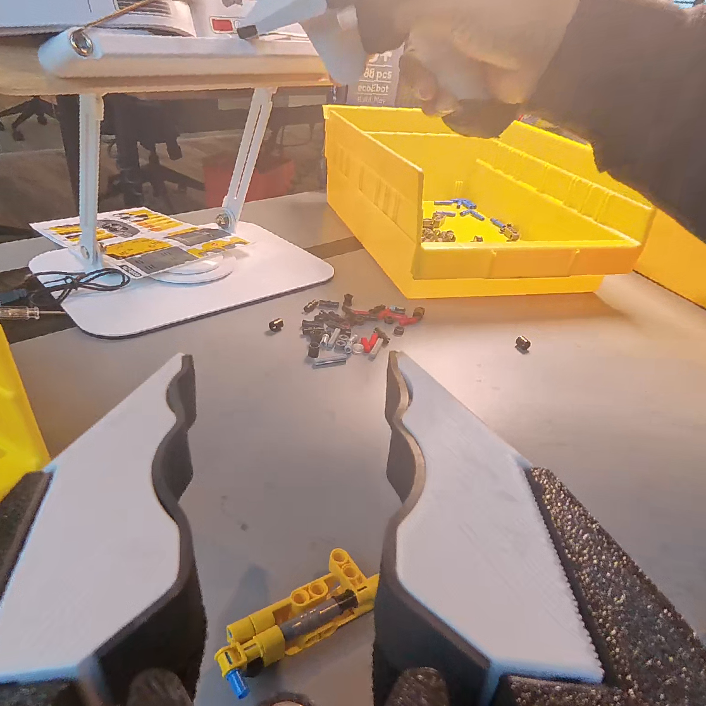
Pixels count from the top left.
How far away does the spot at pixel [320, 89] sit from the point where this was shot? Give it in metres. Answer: Around 2.235 m.
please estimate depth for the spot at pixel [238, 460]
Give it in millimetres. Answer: Around 256 mm.
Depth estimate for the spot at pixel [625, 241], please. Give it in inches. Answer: Around 18.2 in.
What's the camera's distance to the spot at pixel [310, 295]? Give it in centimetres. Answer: Around 43.1 cm.
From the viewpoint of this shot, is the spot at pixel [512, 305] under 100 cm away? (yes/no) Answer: Yes.
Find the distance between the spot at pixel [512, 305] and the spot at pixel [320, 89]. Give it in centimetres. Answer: Around 206.7 cm.
